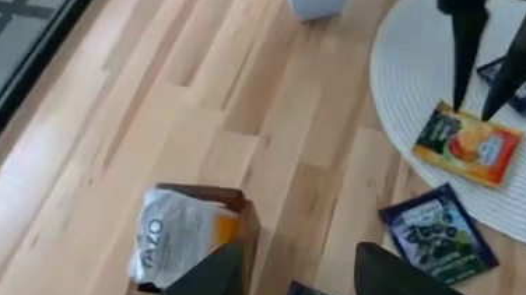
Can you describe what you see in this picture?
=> A wooden surface holds a small box with a white Tazo packet in it, a round white mat, and a few colourful packets, with dark gripper fingers in view.
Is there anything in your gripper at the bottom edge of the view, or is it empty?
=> It looks empty.
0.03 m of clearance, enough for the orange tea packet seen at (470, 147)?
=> no
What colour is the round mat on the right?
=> The round mat is white.
